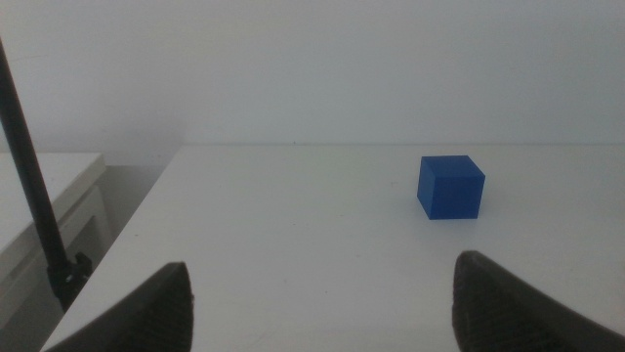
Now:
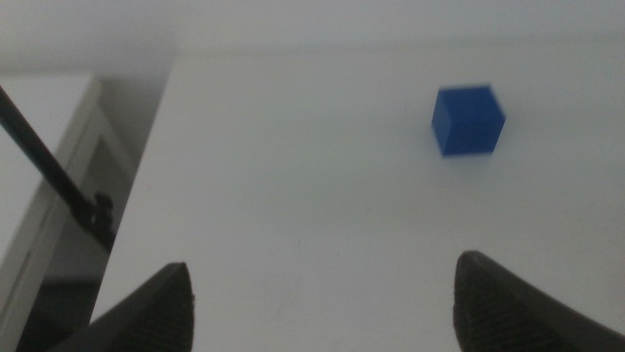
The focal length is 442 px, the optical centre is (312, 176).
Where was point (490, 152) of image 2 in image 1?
[474, 218]
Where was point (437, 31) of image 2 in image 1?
[419, 132]
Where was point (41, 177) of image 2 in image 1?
[31, 220]
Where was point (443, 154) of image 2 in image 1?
[430, 218]
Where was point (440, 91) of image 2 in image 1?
[423, 158]
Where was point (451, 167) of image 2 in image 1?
[438, 227]
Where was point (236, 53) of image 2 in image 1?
[237, 144]
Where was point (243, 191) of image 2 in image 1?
[232, 239]
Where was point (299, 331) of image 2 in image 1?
out of view
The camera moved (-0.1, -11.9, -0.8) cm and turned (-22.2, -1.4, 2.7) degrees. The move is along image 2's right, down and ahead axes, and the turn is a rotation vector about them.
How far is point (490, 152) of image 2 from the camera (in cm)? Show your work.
Same point in image 1: (474, 218)
Lens distortion: small
Without the rotation = (474, 218) rotated by (22.2, 1.4, -2.7) degrees = (492, 34)
Disparity in y = 34 − 152 = -118 px
Pixels from centre = 34 − 176 = -142 px
Depth = (focal length × move down − pixels from centre × move ahead) ÷ disparity = (442 × (-11.9) − (-142) × (-0.8)) ÷ (-118) = (-5259.8 − 113.6) ÷ (-118) = -5373.4 ÷ (-118) = 45.5 cm
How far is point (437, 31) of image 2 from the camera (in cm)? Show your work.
Same point in image 1: (419, 132)
Lens distortion: small
Without the rotation = (419, 132) rotated by (22.2, 1.4, -2.7) degrees = (438, -65)
Disparity in y = -65 − 31 = -96 px
Pixels from centre = -65 − 176 = -241 px
Depth = (focal length × move down − pixels from centre × move ahead) ÷ disparity = (442 × (-11.9) − (-241) × (-0.8)) ÷ (-96) = (-5259.8 − 192.8) ÷ (-96) = -5452.6 ÷ (-96) = 56.8 cm
